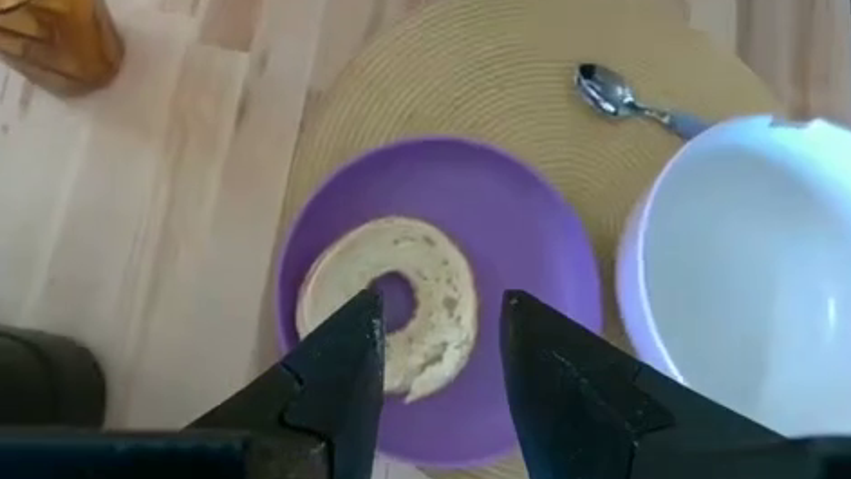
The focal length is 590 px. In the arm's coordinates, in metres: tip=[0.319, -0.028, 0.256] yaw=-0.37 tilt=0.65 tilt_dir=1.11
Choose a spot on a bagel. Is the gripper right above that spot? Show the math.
Bagel: at (396, 244)
Spot straight below the gripper: (388, 370)
Error right in the picture: about 0.004 m
Error up in the picture: about 0.073 m
Picture right, in the arm's axes = (cos(yaw), sin(yaw)) = (cos(-0.37), sin(-0.37)) = (0.932, -0.362)
Picture up, in the arm's axes = (-sin(yaw), cos(yaw)) = (0.362, 0.932)
Move = error right * picture right + error up * picture up = 0.004 * (0.932, -0.362) + 0.073 * (0.362, 0.932) = (0.030, 0.067) m
New position = tip + move = (0.319, -0.028) + (0.030, 0.067) = (0.349, 0.039) m
Distance to move = sqrt(0.030^2 + 0.067^2) = 0.073 m
Lined up (within 0.02 m)? 0.073 >= 0.02, so no
